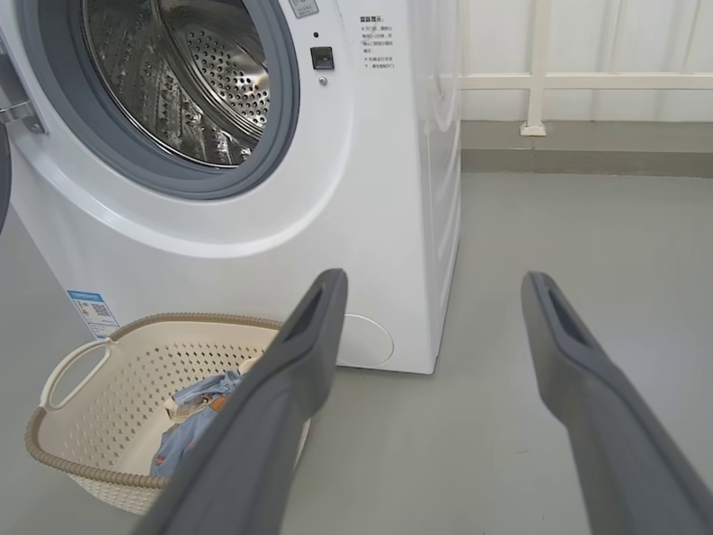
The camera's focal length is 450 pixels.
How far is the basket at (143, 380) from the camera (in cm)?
49.7
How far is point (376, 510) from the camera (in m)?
0.482
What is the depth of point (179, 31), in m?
0.648
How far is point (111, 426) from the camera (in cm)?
55.4
